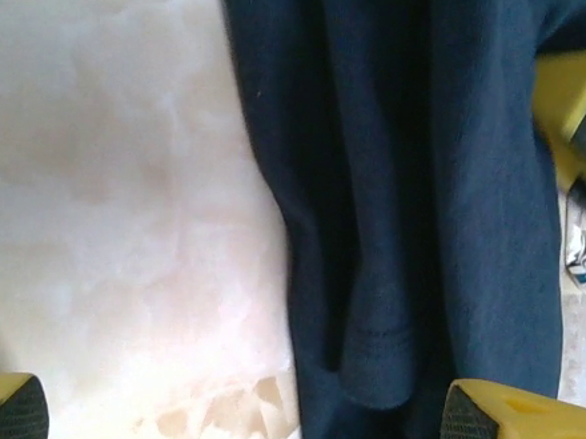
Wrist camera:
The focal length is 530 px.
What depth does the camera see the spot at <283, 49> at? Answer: The camera is 14.7 cm from the spot at <283, 49>.
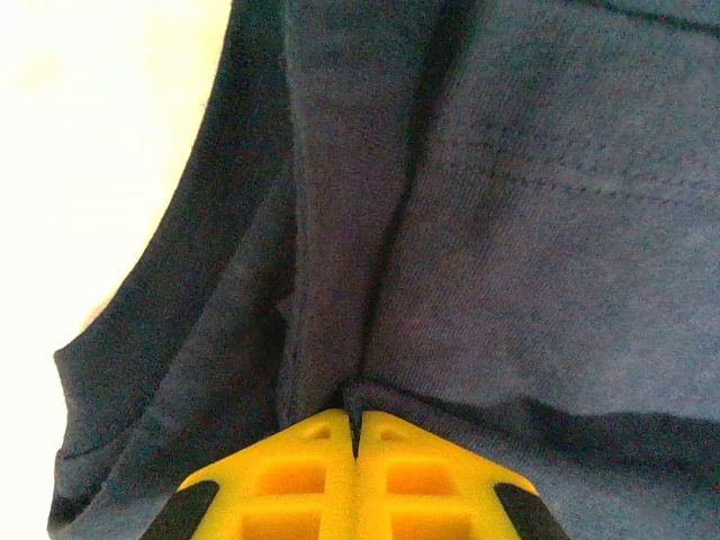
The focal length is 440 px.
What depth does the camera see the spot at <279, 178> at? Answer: The camera is 9.2 cm from the spot at <279, 178>.
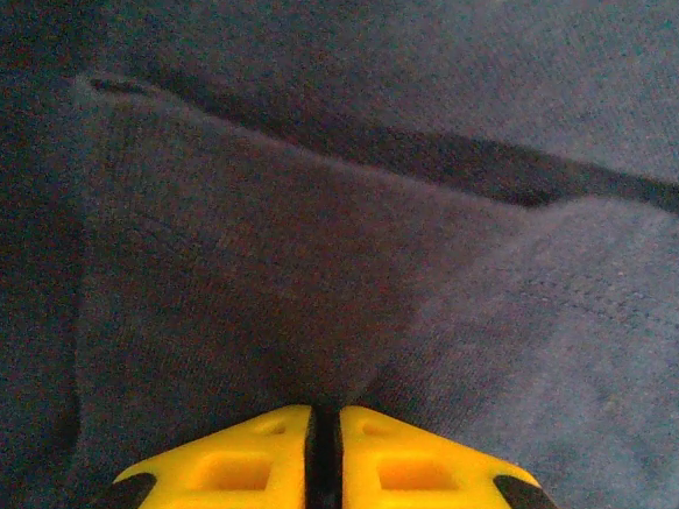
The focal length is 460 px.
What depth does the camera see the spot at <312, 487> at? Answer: The camera is 7.9 cm from the spot at <312, 487>.
